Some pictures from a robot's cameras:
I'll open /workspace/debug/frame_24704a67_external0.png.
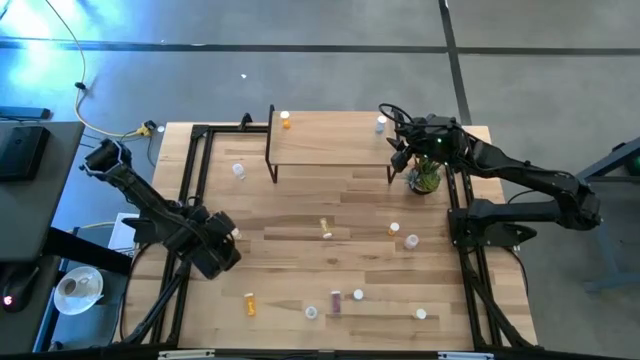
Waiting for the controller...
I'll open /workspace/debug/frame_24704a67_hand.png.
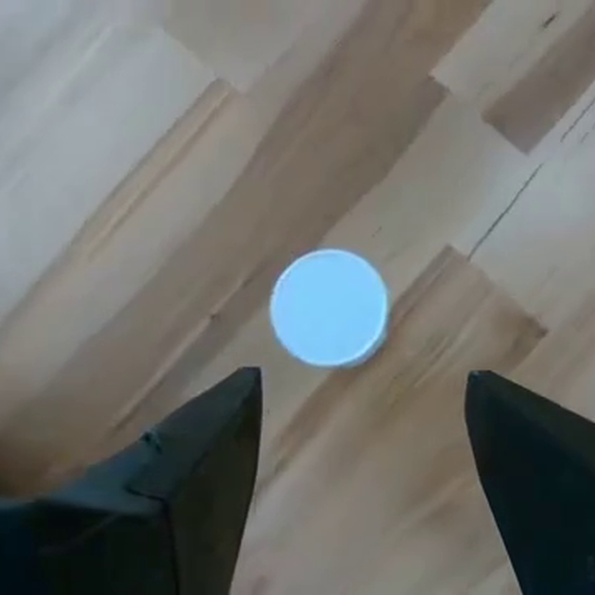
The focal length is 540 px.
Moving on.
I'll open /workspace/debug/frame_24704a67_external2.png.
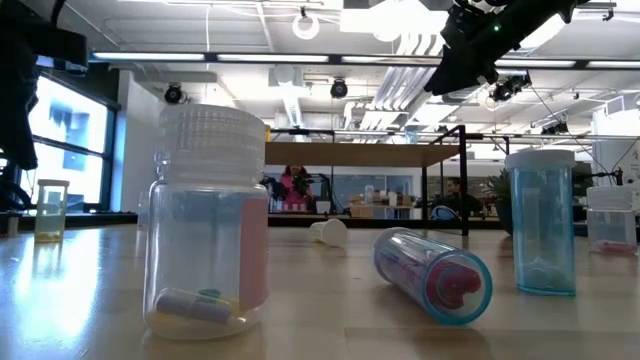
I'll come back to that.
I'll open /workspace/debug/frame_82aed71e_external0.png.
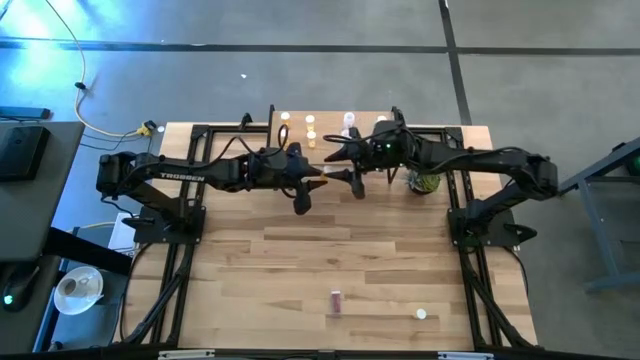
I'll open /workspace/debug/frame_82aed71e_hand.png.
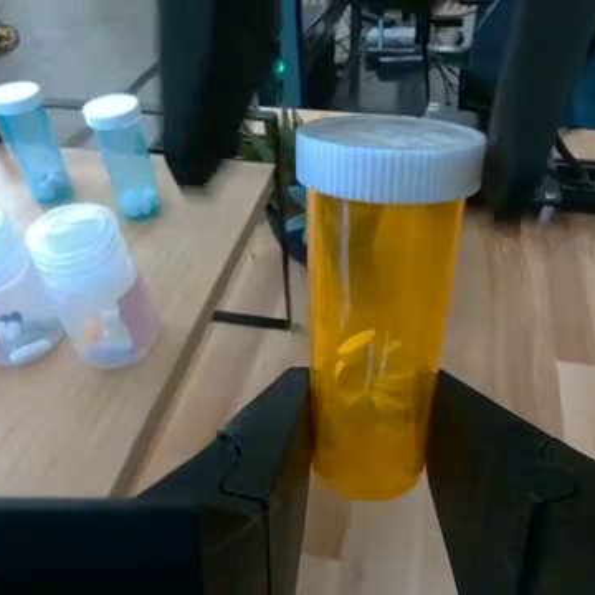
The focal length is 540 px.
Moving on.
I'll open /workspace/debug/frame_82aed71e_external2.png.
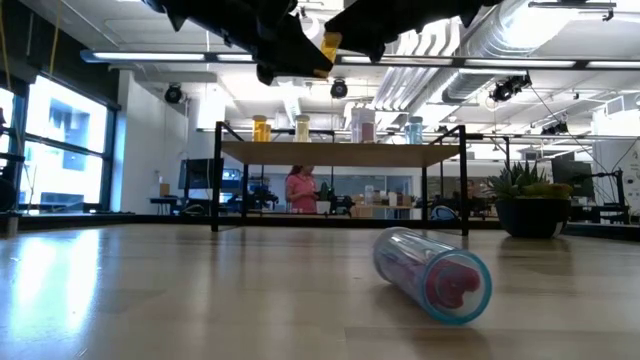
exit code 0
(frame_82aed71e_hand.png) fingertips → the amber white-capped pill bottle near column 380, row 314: 0.032 m.
